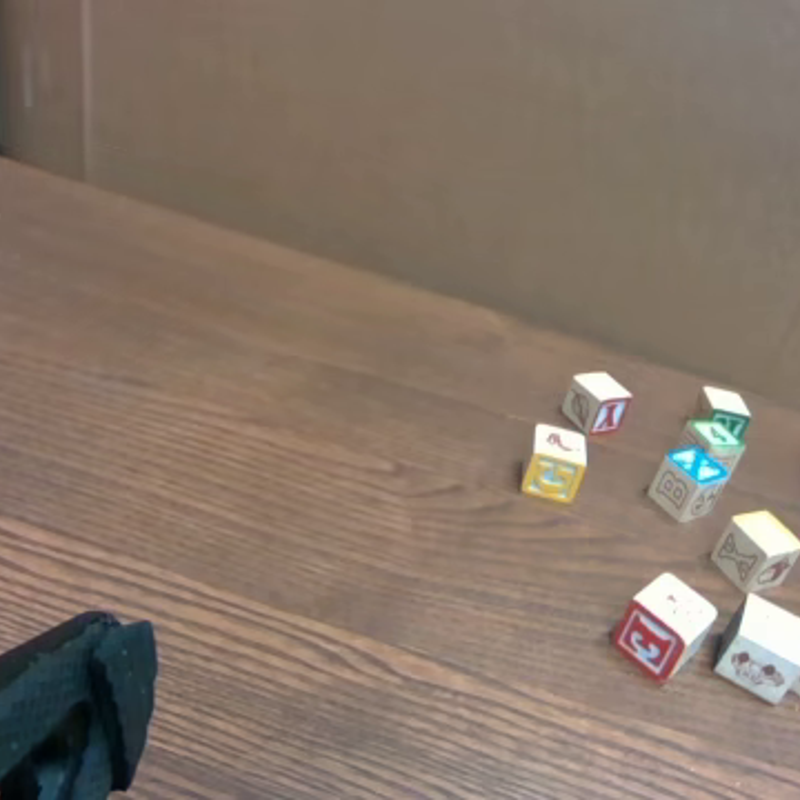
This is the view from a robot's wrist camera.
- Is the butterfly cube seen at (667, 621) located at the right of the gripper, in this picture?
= yes
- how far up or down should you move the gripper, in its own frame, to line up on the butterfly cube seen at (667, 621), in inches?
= 5.8 down
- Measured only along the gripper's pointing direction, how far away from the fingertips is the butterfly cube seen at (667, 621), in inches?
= 6.5
